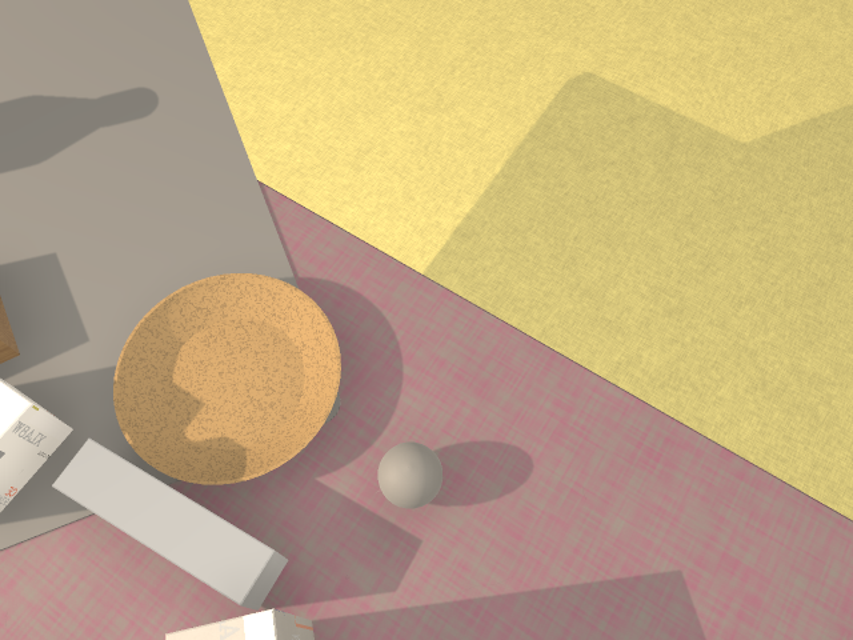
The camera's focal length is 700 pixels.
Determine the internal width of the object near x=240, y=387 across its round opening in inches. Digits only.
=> 6
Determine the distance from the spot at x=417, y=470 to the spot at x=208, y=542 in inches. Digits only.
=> 5
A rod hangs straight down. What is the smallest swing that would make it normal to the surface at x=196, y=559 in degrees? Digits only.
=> 0
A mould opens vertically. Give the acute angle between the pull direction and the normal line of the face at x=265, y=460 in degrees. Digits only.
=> 38
